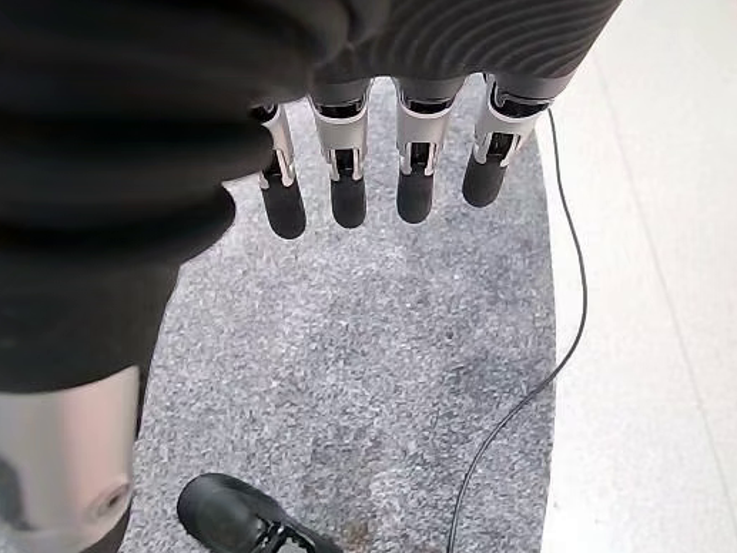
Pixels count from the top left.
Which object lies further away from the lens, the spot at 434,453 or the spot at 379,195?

The spot at 379,195.

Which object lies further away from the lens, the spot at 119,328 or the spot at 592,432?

The spot at 592,432.

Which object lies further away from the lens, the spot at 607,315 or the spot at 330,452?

The spot at 607,315.

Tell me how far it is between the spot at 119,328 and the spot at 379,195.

Around 67.5 cm.

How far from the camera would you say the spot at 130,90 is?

Around 4.4 cm.

